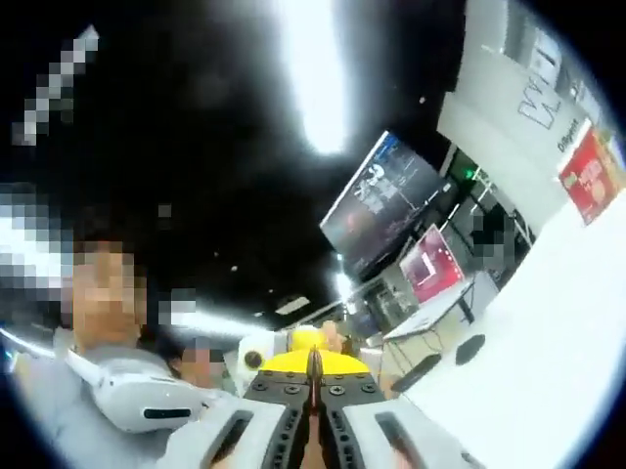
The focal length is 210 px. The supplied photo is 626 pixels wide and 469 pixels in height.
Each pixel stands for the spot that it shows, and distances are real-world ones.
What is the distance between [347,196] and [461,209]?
3788 millimetres

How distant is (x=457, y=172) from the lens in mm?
3040

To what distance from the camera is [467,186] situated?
2.968 meters

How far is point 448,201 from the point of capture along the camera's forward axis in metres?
3.623

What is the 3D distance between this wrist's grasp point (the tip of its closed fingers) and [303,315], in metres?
5.308

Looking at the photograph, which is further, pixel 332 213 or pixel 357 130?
pixel 357 130

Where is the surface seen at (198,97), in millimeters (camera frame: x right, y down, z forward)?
(-922, -1229, 1079)

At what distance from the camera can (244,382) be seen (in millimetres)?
206

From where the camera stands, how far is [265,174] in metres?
2.093

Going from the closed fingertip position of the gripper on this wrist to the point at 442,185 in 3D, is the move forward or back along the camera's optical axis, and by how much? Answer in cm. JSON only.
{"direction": "forward", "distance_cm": 46.3}

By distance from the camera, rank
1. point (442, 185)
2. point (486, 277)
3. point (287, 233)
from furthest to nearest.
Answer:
1. point (287, 233)
2. point (486, 277)
3. point (442, 185)

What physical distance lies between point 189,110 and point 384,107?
6.705 feet

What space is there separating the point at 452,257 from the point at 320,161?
2.007 metres

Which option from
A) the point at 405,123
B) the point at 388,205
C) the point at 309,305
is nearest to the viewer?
the point at 388,205

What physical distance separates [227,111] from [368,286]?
525.6 cm

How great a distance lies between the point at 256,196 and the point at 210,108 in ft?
3.967

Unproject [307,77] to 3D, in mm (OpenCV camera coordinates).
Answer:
(-58, -1366, 1177)

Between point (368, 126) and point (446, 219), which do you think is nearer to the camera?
point (368, 126)

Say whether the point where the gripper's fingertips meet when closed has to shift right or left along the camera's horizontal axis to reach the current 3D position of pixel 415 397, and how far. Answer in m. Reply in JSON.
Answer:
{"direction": "right", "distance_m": 0.217}

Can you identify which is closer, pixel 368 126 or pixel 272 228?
pixel 368 126

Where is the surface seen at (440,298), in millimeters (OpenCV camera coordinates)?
(476, 174, 667)

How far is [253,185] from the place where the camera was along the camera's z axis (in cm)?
213.8

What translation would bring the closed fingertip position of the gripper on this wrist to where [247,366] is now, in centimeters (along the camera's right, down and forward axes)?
(-9.3, 8.3, 8.6)

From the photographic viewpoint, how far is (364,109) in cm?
183.5

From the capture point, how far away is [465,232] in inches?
137.66

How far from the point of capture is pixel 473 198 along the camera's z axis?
291.8 cm

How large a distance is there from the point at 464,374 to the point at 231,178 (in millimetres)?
2259
